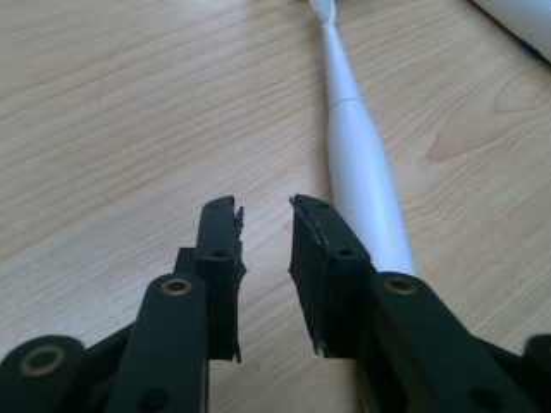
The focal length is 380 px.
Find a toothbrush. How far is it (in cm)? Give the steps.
Position in the image: (364, 191)
Edge pixels: (328, 146), (377, 133)
Size in the image = √((377 − 328)² + (146 − 133)²) = 51 px
Actual size ≈ 2.1 cm
Depth = focal length × actual size ÷ size in the image = 380 × 2.1 ÷ 51 = 15.6 cm
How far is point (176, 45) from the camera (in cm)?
19.8
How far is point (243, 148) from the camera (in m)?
0.17
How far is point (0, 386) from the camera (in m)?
0.05
